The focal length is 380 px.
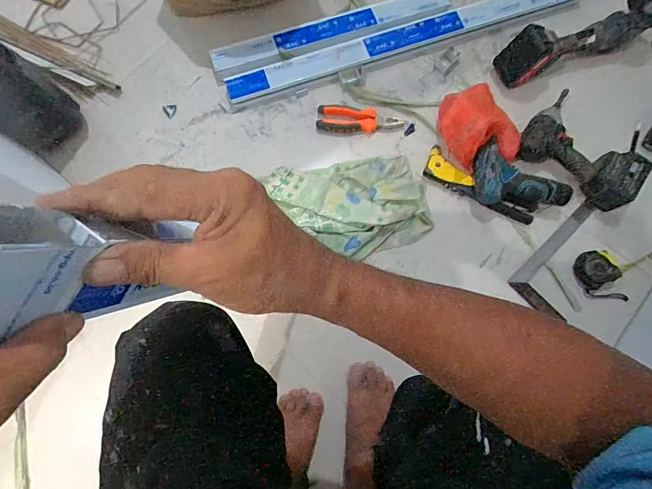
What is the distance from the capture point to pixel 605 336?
78.5 centimetres

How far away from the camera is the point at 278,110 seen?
2.849ft

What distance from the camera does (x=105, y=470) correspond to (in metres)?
0.367

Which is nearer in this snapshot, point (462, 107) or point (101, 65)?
point (462, 107)

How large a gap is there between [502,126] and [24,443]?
1.116m

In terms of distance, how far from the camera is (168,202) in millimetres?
205

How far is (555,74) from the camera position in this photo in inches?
32.56

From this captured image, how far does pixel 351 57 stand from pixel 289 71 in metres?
0.148

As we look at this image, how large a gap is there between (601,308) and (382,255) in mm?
459

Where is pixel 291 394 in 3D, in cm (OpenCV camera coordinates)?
(-6.5, 28.0, 70.4)

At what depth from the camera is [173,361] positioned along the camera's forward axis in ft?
1.346

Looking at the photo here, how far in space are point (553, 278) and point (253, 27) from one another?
91.9 centimetres

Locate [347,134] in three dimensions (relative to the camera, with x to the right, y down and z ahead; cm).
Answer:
(4.8, -24.9, 84.9)

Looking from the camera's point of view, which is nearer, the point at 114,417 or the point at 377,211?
the point at 114,417

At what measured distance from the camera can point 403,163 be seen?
2.707 ft

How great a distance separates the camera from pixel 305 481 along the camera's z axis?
2.211 feet

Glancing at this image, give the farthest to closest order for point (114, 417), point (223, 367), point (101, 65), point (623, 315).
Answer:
1. point (101, 65)
2. point (623, 315)
3. point (223, 367)
4. point (114, 417)

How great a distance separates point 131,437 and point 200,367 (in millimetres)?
90

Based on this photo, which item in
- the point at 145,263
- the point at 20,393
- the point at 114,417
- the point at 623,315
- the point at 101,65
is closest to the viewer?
the point at 20,393

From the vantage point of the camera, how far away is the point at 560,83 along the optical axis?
831mm

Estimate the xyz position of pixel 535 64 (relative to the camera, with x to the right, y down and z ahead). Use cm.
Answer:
(45.0, -38.6, 80.9)

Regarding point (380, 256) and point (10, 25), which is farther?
point (10, 25)

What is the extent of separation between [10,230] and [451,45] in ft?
3.138
